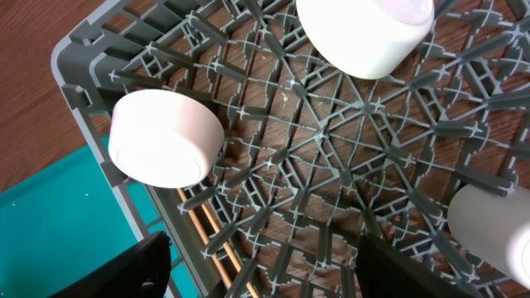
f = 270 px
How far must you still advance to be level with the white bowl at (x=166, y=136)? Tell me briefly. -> 148 millimetres in the pointing direction.
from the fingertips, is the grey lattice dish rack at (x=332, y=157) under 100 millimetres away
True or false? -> False
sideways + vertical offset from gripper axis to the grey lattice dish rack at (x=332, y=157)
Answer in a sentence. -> It's 79 millimetres right and 69 millimetres down.
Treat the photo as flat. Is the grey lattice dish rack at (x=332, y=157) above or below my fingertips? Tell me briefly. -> In the photo, the grey lattice dish rack at (x=332, y=157) is above the fingertips.
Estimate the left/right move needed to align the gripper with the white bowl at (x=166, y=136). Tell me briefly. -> Should be 87 millimetres left.
